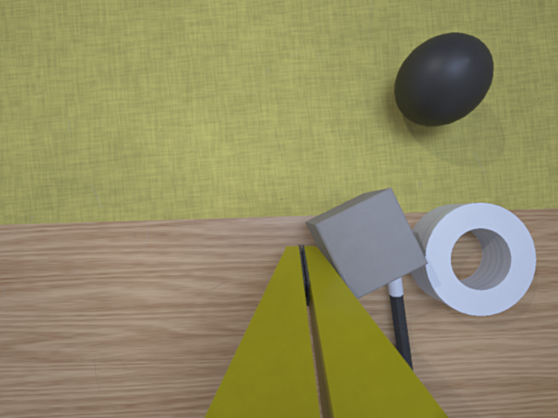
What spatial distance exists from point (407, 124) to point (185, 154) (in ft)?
0.43

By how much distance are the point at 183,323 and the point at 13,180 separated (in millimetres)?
126

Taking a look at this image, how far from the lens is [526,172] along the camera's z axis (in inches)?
6.19

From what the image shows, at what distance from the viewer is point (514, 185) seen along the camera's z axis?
0.515 ft

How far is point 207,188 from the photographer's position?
0.15 m

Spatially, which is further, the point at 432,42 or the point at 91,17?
the point at 91,17

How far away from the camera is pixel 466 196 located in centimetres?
15.6

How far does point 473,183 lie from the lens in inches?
6.15

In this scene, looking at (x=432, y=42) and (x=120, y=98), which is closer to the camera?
(x=432, y=42)

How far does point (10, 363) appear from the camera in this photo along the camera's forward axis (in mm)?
147

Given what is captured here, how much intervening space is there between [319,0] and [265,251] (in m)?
0.15

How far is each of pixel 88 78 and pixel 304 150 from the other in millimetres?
131

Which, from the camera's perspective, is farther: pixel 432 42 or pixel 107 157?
pixel 107 157

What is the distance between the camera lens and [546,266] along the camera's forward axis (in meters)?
0.16

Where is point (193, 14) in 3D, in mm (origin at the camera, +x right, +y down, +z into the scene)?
(-50, -113, 153)

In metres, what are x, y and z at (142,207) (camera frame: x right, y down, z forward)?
(-0.078, -0.001, 0.151)

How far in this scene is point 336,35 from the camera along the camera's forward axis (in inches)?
6.11
